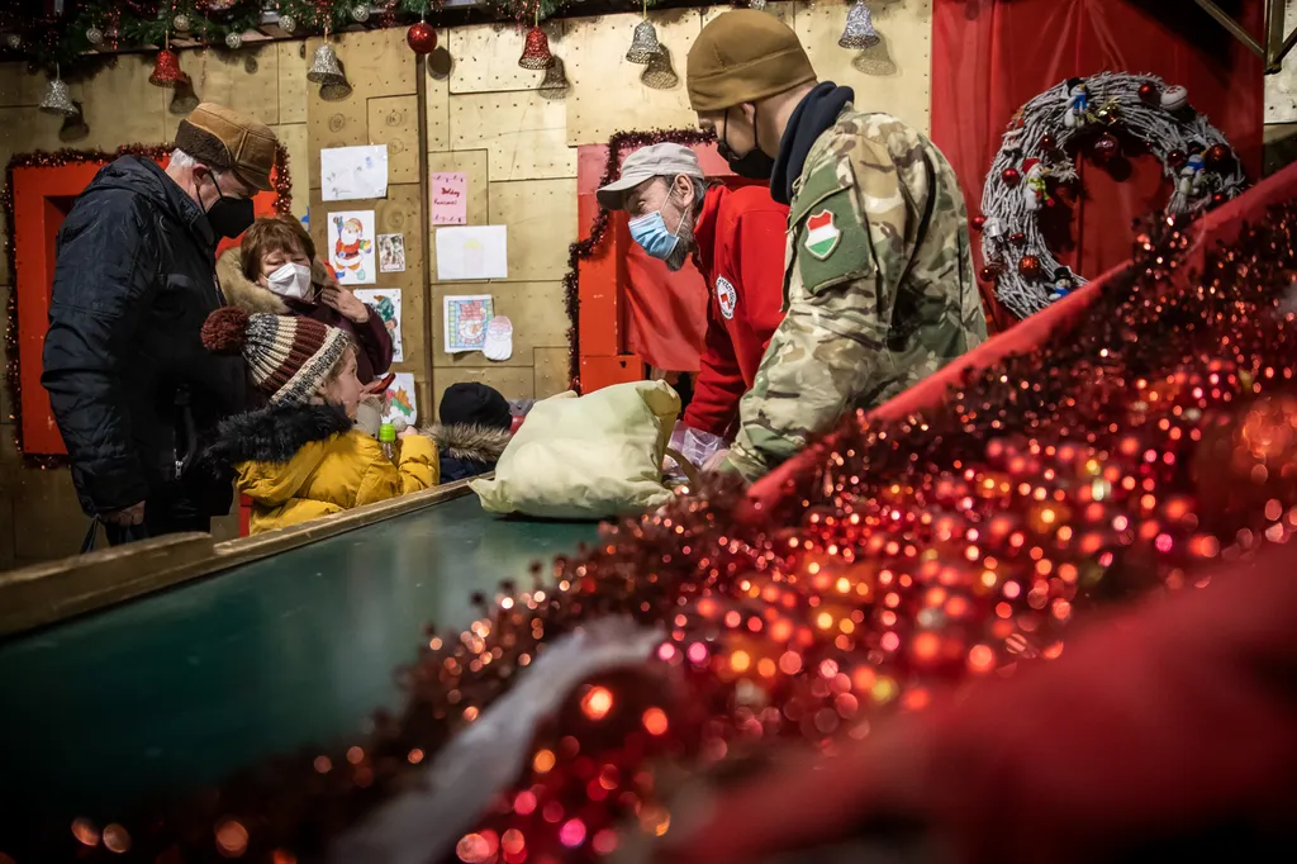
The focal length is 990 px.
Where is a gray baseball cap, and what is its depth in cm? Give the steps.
Position in the image: (649, 169)
Opposite edges: (594, 195), (693, 152)
Size in the image = sqrt((693 - 594)**2 + (195 - 152)**2) = 108 px
Physical size ~ 25.3 cm
Distance from the camera = focal length * physical size / size in the image = 990 * 25.3 / 108 = 231.9 cm
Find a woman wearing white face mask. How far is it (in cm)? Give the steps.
Position in the image: (302, 289)
Opposite edges: (241, 245), (390, 359)
Size in the image = sqrt((390 - 241)**2 + (359 - 245)**2) = 188 px
Physical size ~ 49.8 cm
Distance from the camera = focal length * physical size / size in the image = 990 * 49.8 / 188 = 262.2 cm
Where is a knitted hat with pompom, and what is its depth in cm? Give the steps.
Position in the image: (278, 350)
Opposite edges: (203, 324), (332, 369)
Size in the image = sqrt((332 - 203)**2 + (369 - 324)**2) = 137 px
Physical size ~ 26.3 cm
Distance from the camera = focal length * physical size / size in the image = 990 * 26.3 / 137 = 190.1 cm
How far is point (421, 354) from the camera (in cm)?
350.8
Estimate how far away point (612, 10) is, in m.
3.290
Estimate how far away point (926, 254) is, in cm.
145.9
